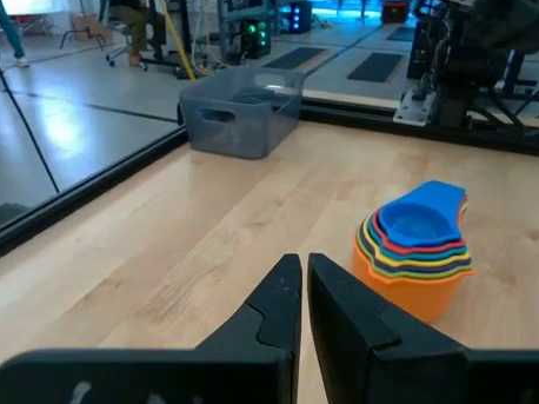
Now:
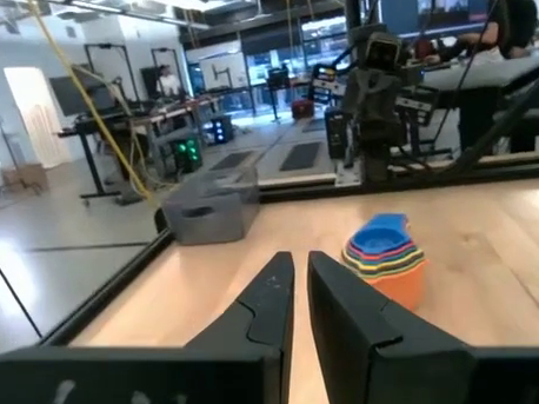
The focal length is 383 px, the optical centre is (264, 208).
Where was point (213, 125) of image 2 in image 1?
[291, 10]
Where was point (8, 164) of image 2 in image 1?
[76, 8]
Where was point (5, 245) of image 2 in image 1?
[62, 93]
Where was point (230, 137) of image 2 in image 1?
[306, 27]
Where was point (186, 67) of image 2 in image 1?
out of view
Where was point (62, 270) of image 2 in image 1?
[109, 130]
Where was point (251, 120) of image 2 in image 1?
[334, 13]
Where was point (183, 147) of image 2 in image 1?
[252, 29]
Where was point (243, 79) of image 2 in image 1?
out of view
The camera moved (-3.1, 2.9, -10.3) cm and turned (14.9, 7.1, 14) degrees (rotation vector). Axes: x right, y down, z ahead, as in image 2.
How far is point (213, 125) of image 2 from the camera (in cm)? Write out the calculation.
Same point in image 1: (291, 10)
Lens distortion: small
With the camera's turn undone = (291, 10) rotated by (-14.9, -7.1, -14) degrees = (210, 127)
Shift in x = 210 - 213 = -3 px, too small to triangulate
Depth ~ 533.5 cm
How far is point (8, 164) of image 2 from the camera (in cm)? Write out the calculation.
Same point in image 1: (76, 8)
Lens distortion: small
With the camera's turn undone = (76, 8) rotated by (-14.9, -7.1, -14) degrees = (0, 166)
Shift in x = 0 - 8 = -8 px, too small to triangulate
Depth ~ 502.2 cm
